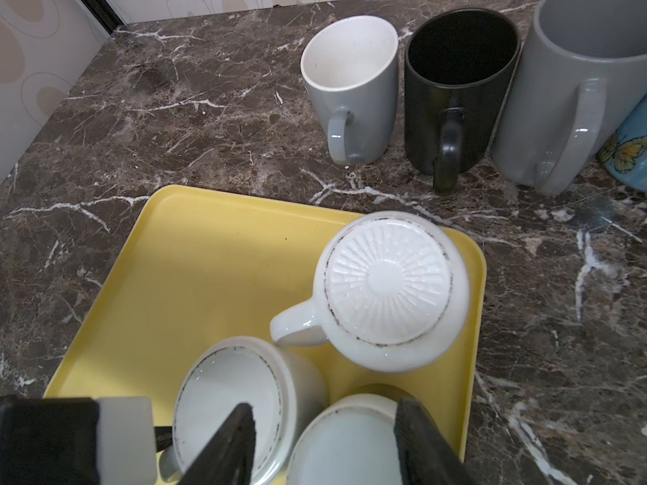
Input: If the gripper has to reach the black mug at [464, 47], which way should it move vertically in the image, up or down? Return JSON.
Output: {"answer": "up"}
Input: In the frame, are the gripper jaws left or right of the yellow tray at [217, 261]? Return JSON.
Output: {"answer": "right"}
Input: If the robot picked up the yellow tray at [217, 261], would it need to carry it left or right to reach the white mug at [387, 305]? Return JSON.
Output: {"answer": "right"}
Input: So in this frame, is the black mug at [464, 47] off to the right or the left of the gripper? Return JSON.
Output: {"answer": "right"}
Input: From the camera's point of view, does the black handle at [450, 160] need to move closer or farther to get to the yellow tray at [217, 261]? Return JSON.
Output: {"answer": "farther"}
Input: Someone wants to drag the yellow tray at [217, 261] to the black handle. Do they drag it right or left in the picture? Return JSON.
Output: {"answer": "right"}
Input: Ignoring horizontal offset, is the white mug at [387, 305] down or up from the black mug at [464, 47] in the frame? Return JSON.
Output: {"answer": "down"}
